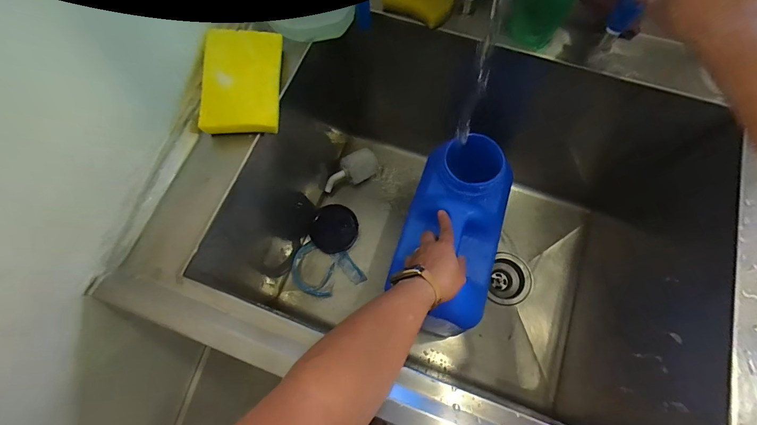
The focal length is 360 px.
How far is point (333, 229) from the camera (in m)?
0.796
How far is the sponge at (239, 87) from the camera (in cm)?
47.4
